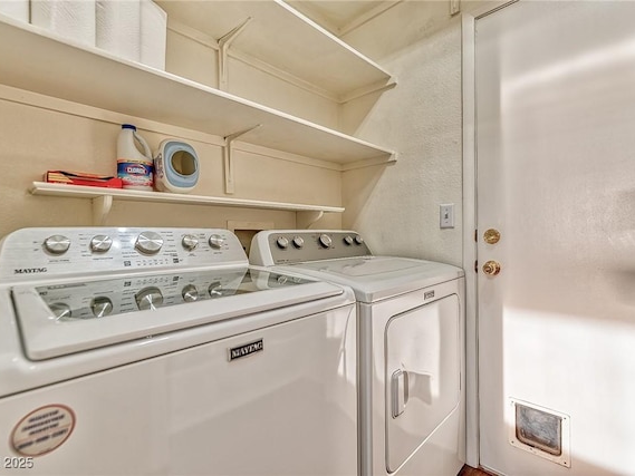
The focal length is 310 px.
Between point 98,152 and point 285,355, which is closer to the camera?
point 285,355

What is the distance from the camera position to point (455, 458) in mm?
1479

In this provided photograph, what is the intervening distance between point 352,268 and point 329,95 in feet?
4.53

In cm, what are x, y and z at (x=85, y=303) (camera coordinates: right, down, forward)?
(-55, 16, 76)

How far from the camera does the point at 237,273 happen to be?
4.14ft

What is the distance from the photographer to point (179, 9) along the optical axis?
135 cm

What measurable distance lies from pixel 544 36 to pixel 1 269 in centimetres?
219

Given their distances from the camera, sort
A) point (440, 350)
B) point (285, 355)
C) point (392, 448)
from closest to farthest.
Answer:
point (285, 355) → point (392, 448) → point (440, 350)

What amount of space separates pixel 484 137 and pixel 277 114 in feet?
3.40

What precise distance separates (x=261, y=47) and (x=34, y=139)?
3.62ft

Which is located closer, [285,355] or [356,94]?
[285,355]

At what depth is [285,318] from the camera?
0.79 meters

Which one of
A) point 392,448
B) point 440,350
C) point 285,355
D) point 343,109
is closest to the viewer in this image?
point 285,355

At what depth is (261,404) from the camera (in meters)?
0.74

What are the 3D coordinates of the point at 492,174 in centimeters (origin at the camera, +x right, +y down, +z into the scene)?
(87, -32, 152)

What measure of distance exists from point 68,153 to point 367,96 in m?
1.66

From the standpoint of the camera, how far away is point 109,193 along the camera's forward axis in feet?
3.63

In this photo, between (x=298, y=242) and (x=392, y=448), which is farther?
(x=298, y=242)

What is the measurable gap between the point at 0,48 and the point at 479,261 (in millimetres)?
1937

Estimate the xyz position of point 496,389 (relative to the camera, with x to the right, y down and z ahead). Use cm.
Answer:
(88, 75, 150)

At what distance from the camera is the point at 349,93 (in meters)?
2.15

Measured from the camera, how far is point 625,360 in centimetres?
118

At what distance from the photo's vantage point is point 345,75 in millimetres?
1936
